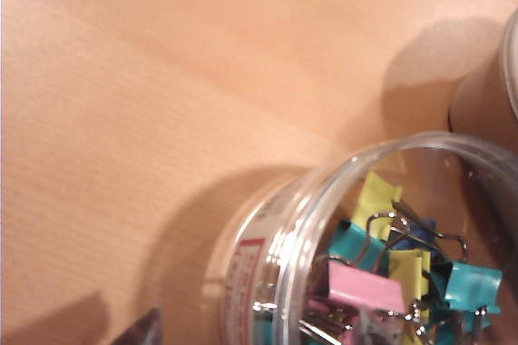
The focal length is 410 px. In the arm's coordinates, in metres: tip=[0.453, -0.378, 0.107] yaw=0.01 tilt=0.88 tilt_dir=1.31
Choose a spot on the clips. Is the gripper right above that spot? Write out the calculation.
Clips: pixel (389, 280)
Spot straight below the gripper: (257, 324)
Offset right in the image ≈ 0.045 m
Offset up in the image ≈ 0.012 m
Image right, in the arm's axes = (cos(yaw), sin(yaw)) = (cos(0.01), sin(0.01)) = (1.000, 0.010)
Image up, in the arm's axes = (-sin(yaw), cos(yaw)) = (-0.010, 1.000)
Move = offset right × image right + offset up × image up = 0.045 × (1.000, 0.010) + 0.012 × (-0.010, 1.000) = (0.045, 0.012) m
Target = tip + move = (0.453, -0.378) + (0.045, 0.012) = (0.498, -0.366) m
Length of the move = √(0.045² + 0.012²) = 0.047 m
Lined up (within 0.02 m)? 0.047 ≥ 0.02, so no
